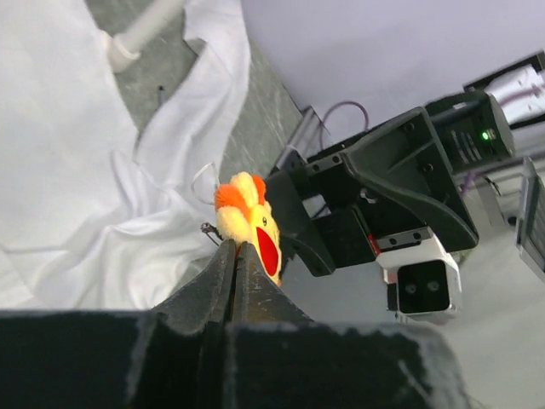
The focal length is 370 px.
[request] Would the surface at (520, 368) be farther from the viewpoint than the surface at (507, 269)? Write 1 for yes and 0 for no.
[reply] 1
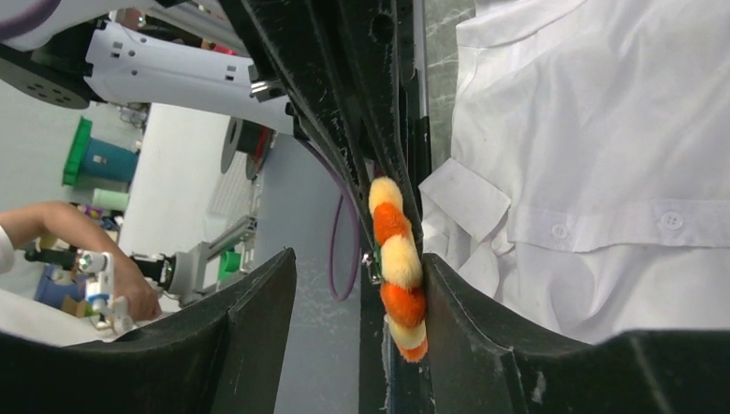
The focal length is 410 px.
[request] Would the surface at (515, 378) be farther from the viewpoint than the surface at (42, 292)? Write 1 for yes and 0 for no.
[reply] 0
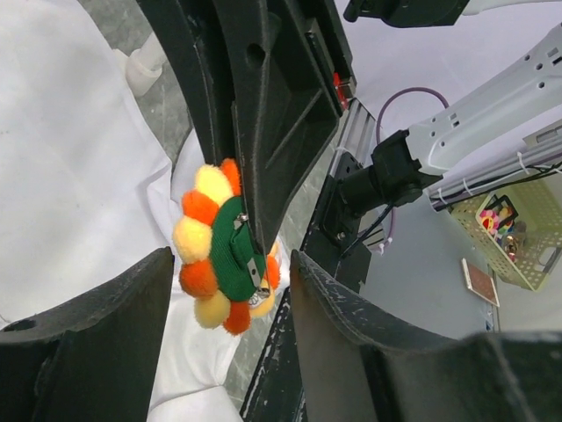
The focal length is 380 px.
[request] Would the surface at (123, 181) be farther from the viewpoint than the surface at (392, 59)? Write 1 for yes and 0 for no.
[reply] 0
